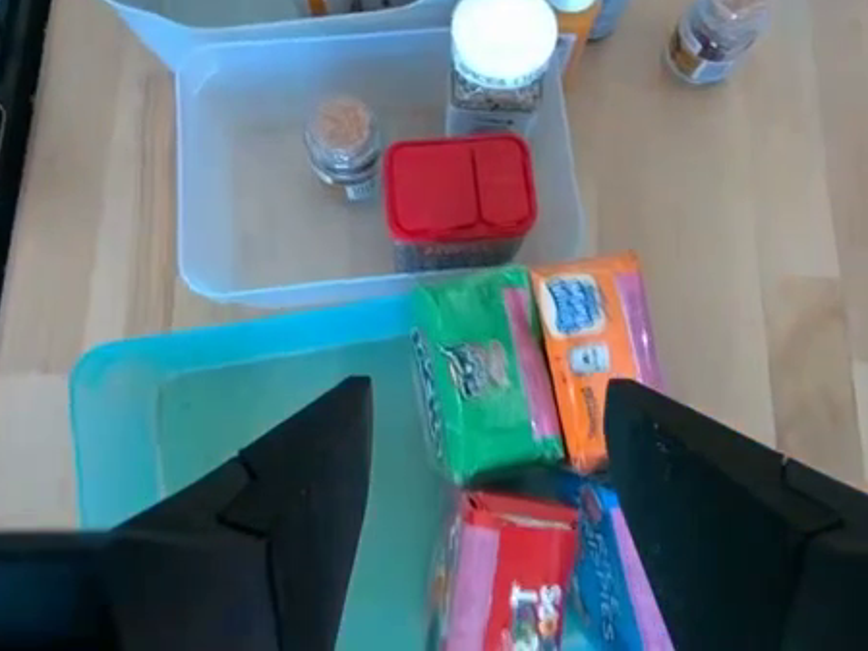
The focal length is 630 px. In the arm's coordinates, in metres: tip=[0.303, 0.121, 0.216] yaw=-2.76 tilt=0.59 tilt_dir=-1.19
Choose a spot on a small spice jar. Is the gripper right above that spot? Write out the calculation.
Small spice jar: pixel (345, 141)
Spot straight below the gripper: (465, 425)
Offset right in the picture ~ -0.054 m
Offset up in the picture ~ 0.135 m
Picture right, in the arm's axes = (cos(yaw), sin(yaw)) = (cos(-2.76), sin(-2.76)) = (-0.928, -0.372)
Picture up, in the arm's axes = (-sin(yaw), cos(yaw)) = (0.372, -0.928)
Move = offset right * picture right + offset up * picture up = -0.054 * (-0.928, -0.372) + 0.135 * (0.372, -0.928) = (0.100, -0.105) m
New position = tip + move = (0.303, 0.121) + (0.100, -0.105) = (0.403, 0.016) m
Distance to move = sqrt(0.100**2 + (-0.105)**2) = 0.145 m
Lined up (within 0.02 m)? 0.145 >= 0.02, so no
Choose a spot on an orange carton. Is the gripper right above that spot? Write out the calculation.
Orange carton: pixel (592, 350)
Spot straight below the gripper: (465, 425)
Offset right in the picture ~ 0.044 m
Offset up in the picture ~ 0.026 m
Picture right, in the arm's axes = (cos(yaw), sin(yaw)) = (cos(-2.76), sin(-2.76)) = (-0.928, -0.372)
Picture up, in the arm's axes = (-sin(yaw), cos(yaw)) = (0.372, -0.928)
Move = offset right * picture right + offset up * picture up = 0.044 * (-0.928, -0.372) + 0.026 * (0.372, -0.928) = (-0.031, -0.040) m
New position = tip + move = (0.303, 0.121) + (-0.031, -0.040) = (0.272, 0.081) m
Distance to move = sqrt((-0.031)**2 + (-0.040)**2) = 0.051 m
Lined up (within 0.02 m)? 0.051 >= 0.02, so no
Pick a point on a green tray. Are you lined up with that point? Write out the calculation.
Green tray: pixel (209, 420)
Spot straight below the gripper: (465, 425)
Offset right in the picture ~ -0.129 m
Offset up in the picture ~ 0.006 m
Picture right, in the arm's axes = (cos(yaw), sin(yaw)) = (cos(-2.76), sin(-2.76)) = (-0.928, -0.372)
Picture up, in the arm's axes = (-sin(yaw), cos(yaw)) = (0.372, -0.928)
Move = offset right * picture right + offset up * picture up = -0.129 * (-0.928, -0.372) + 0.006 * (0.372, -0.928) = (0.122, 0.042) m
New position = tip + move = (0.303, 0.121) + (0.122, 0.042) = (0.425, 0.163) m
Distance to move = sqrt(0.122**2 + 0.042**2) = 0.129 m
Lined up (within 0.02 m)? 0.129 >= 0.02, so no
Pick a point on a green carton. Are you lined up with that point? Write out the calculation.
Green carton: pixel (478, 369)
Spot straight below the gripper: (465, 425)
Offset right in the picture ~ 0.004 m
Offset up in the picture ~ 0.019 m
Picture right, in the arm's axes = (cos(yaw), sin(yaw)) = (cos(-2.76), sin(-2.76)) = (-0.928, -0.372)
Picture up, in the arm's axes = (-sin(yaw), cos(yaw)) = (0.372, -0.928)
Move = offset right * picture right + offset up * picture up = 0.004 * (-0.928, -0.372) + 0.019 * (0.372, -0.928) = (0.003, -0.019) m
New position = tip + move = (0.303, 0.121) + (0.003, -0.019) = (0.306, 0.102) m
Distance to move = sqrt(0.003**2 + (-0.019)**2) = 0.019 m
Lined up (within 0.02 m)? 0.019 < 0.02, so yes
